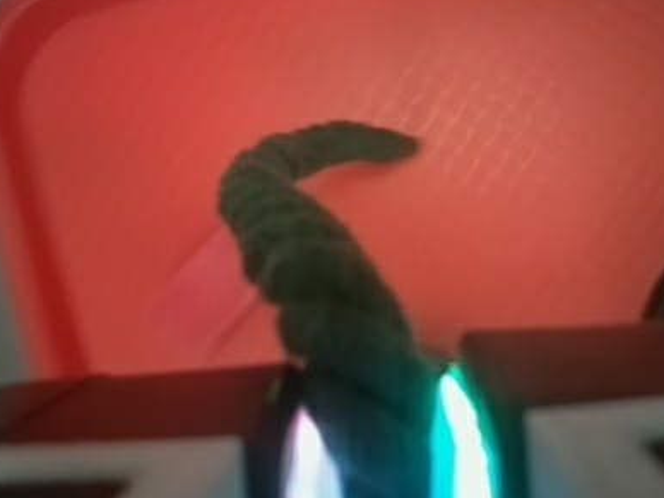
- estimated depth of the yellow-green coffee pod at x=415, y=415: No yellow-green coffee pod visible
- distance camera to the surface at x=52, y=122: 9.7in
